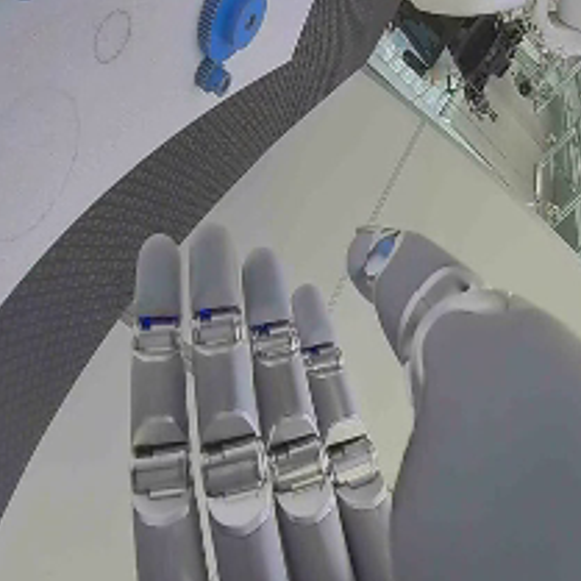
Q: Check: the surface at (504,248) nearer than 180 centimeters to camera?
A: Yes
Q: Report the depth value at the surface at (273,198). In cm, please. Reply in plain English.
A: Around 121.5 centimeters.
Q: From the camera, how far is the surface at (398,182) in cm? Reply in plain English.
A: 128.0 centimeters.
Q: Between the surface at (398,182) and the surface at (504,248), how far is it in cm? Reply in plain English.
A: Close to 41.7 centimeters.
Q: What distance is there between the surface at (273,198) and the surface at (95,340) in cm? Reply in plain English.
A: They're about 91.5 centimeters apart.
